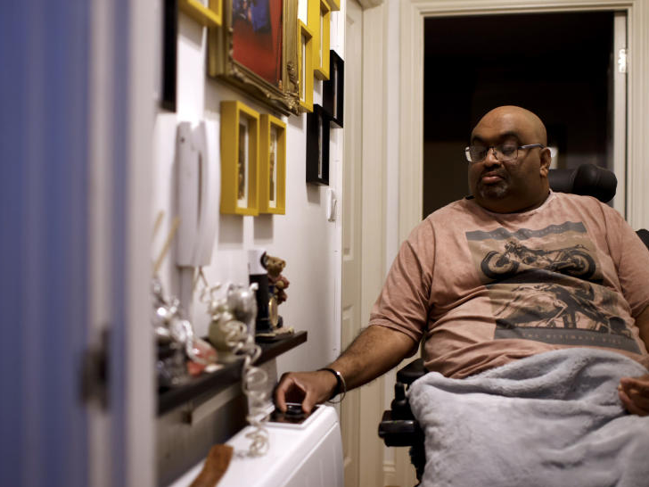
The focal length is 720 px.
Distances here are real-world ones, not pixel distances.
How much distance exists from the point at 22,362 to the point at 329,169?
1.57m

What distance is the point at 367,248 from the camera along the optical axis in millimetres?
2978

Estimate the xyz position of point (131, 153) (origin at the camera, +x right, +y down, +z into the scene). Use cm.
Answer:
(-14, -7, 53)

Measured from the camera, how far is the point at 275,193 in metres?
1.44

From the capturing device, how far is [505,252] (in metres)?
1.77

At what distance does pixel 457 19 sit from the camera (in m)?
4.41

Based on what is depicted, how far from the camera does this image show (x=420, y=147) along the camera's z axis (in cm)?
304

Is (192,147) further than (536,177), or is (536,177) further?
(536,177)

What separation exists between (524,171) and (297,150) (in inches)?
23.9

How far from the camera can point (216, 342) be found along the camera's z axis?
104 cm

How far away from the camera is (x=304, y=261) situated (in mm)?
1794

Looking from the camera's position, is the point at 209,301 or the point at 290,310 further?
the point at 290,310

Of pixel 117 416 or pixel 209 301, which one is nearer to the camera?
pixel 117 416

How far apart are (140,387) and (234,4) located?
83cm

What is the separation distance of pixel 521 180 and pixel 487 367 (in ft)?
1.78

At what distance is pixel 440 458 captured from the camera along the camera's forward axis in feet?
4.35

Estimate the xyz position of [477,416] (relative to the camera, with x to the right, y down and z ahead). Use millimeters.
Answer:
(284, 322, 1339)

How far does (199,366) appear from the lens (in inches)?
37.3

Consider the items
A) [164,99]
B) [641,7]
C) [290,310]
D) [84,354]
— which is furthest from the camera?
[641,7]

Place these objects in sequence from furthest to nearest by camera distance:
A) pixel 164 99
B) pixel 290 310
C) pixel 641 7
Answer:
1. pixel 641 7
2. pixel 290 310
3. pixel 164 99

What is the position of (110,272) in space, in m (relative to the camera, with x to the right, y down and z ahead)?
(-0.16, 0.02, 0.53)

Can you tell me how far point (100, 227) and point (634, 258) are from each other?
1.60m

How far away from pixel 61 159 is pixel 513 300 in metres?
1.33
